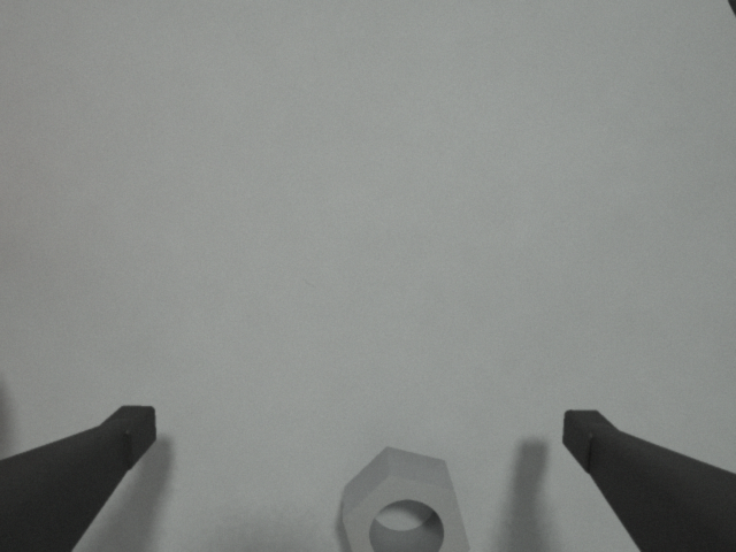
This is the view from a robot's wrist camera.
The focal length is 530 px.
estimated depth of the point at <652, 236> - 6.0 in
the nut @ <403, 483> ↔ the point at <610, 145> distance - 4.4 in
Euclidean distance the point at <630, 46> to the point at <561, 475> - 5.0 in
